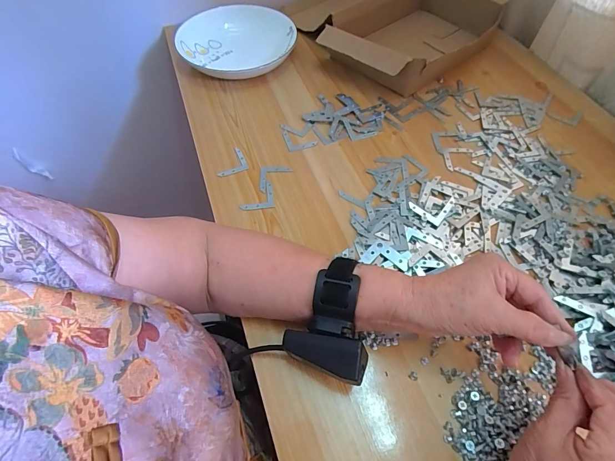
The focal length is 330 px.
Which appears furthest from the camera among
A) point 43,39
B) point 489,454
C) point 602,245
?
point 43,39

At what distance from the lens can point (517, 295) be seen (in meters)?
0.248

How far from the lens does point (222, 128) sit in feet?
1.642

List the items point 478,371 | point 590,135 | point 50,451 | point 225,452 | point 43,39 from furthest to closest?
point 43,39
point 590,135
point 478,371
point 225,452
point 50,451

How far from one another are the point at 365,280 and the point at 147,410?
0.172 meters

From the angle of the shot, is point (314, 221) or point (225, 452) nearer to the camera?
point (225, 452)

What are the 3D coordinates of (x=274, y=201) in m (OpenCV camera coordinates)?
(-0.041, -0.037, 0.416)

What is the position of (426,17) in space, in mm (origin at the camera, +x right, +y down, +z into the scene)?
(243, -437, 680)

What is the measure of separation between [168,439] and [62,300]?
0.286 ft

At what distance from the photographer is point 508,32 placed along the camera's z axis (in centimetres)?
67.4

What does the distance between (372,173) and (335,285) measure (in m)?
0.214

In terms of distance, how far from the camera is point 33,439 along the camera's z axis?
0.127m

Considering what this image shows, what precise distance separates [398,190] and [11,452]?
15.73 inches

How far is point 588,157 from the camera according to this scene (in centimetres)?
46.2

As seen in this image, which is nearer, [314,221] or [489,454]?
[489,454]

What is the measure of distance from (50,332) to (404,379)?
0.899 feet

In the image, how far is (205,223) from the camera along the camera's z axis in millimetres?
316

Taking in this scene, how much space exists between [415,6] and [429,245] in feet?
1.933

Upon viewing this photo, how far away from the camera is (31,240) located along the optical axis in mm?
163

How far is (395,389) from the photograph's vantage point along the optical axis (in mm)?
303

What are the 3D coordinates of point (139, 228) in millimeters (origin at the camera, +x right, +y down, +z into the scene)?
(-135, -2, 265)

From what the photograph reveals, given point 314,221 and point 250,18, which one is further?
point 250,18

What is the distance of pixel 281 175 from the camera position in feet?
1.441
